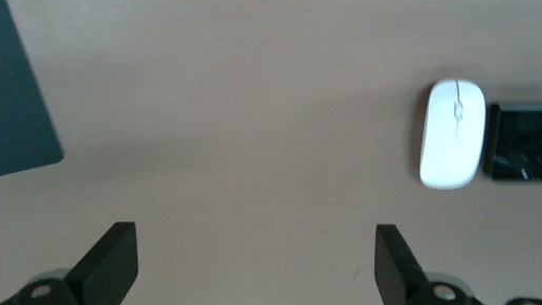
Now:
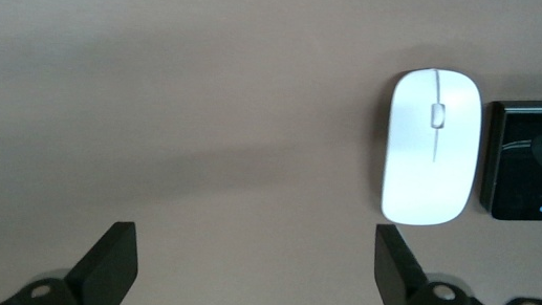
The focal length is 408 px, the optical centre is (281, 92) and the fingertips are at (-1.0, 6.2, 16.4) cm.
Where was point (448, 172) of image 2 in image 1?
[464, 149]
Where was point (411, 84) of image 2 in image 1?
[440, 90]
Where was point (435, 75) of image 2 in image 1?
[456, 84]
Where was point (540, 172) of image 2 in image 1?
[523, 150]
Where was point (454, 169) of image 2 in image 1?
[468, 147]
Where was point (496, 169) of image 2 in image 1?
[494, 148]
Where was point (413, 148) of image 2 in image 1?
[442, 133]
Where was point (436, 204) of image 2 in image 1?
[456, 172]
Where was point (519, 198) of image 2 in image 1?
[510, 169]
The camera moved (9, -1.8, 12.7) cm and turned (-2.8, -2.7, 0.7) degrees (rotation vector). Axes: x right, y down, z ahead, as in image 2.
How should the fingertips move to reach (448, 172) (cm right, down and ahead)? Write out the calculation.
Same point in image 1: (464, 149)
Lens distortion: small
With the camera's turn undone = (464, 149) rotated by (2.8, 2.7, -0.7) degrees = (487, 127)
Shift in y = 127 - 172 = -45 px
Pixels from centre = 127 - 92 = 35 px
Depth = (focal length × move down - pixels from centre × move ahead) / shift = (408 × (-1.8) - 35 × 12.7) / (-45) = (-734.4 - 444.5) / (-45) = -1178.9 / (-45) = 26.2 cm
Right of the camera = (x - centre x) × depth / focal length = (448 - 281) × 26.2 / 408 = 10.7 cm
Down from the camera = (y - centre y) × depth / focal length = (172 - 92) × 26.2 / 408 = 5.1 cm
Offset = (right, down, depth) - fingertips = (10.7, 5.1, 26.2) - (-1.0, 6.2, 16.4) = (11.7, -1.1, 9.8) cm
Would closing now pinch that exact spot? no
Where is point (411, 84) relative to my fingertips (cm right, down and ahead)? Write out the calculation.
Same point in image 1: (440, 90)
Lens distortion: small
With the camera's turn undone = (440, 90) rotated by (2.8, 2.7, -0.7) degrees = (463, 68)
Shift in x = 463 - 411 = 52 px
Pixels from centre = 463 - 281 = 182 px
Depth = (focal length × move right - pixels from centre × move ahead) / shift = (408 × 9 - 182 × 12.7) / 52 = (3672 - 2311.4) / 52 = 1360.6 / 52 = 26.2 cm
Right of the camera = (x - centre x) × depth / focal length = (411 - 281) × 26.2 / 408 = 8.3 cm
Down from the camera = (y - centre y) × depth / focal length = (84 - 92) × 26.2 / 408 = -0.5 cm
Offset = (right, down, depth) - fingertips = (8.3, -0.5, 26.2) - (-1.0, 6.2, 16.4) = (9.3, -6.7, 9.8) cm
Would closing now pinch that exact spot? no
